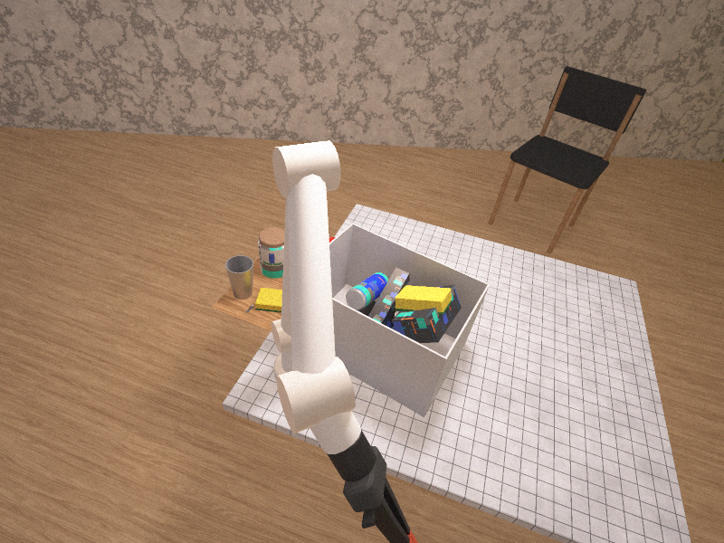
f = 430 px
- From the camera's point of view, which is nearer: the sponge at <269, 300> or the can at <366, 291>? Use a full sentence.
- Looking at the sponge at <269, 300> and the can at <366, 291>, what sits nearer the lens is the can.
- Compute the depth of the jar at <271, 252> in camera coordinates. I need it in m. A rough figure will do. Use a full sentence.
- The distance from the camera to the jar at <271, 252> is 1.19 meters.
- How far does the camera sit from the cup at <241, 279> in m? A rough figure will do. Use a full sentence.
- Seen from the camera, the cup at <241, 279> lies at a depth of 1.13 meters.
- does the camera sit more than 0.55 meters from the surface at <337, 269>
- Yes.
- The sponge at <269, 300> from the can at <366, 291>, distance in m? A rough figure will do. Reply in plain English.
- Straight-line distance, the sponge at <269, 300> to the can at <366, 291>: 0.32 meters.
- I'd like the distance from the camera to the surface at <450, 333>. I need it in m. A rough figure will do. Use a full sentence.
- The z-distance from the camera to the surface at <450, 333> is 1.16 meters.
- From where this photo was taken, how far away is the surface at <275, 301> in m? A rough figure will do. Use a full sentence.
- Along the camera's viewing axis, the surface at <275, 301> is 1.16 meters out.
- Let me know the depth of the surface at <513, 387>. I need it in m. A rough figure will do. Use a full sentence.
- The distance from the camera to the surface at <513, 387> comes out to 1.06 meters.
